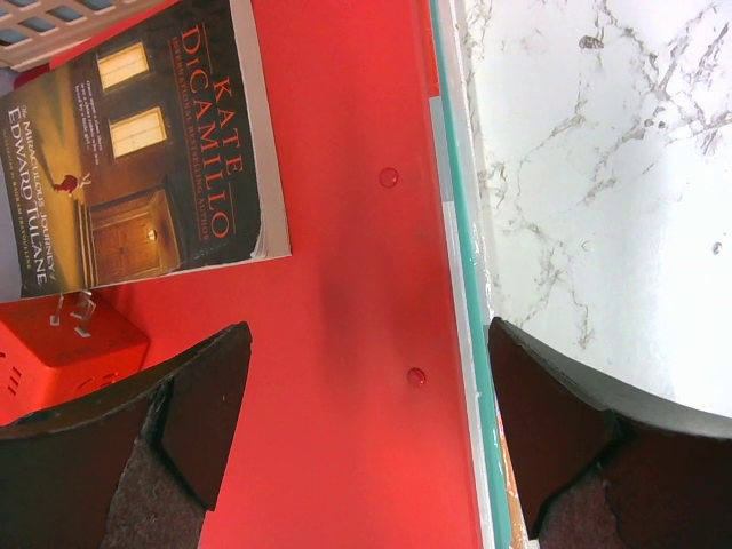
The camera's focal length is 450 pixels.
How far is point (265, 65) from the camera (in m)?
0.211
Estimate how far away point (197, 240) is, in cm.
21.8
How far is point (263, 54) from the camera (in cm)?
21.1
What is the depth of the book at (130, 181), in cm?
23.6
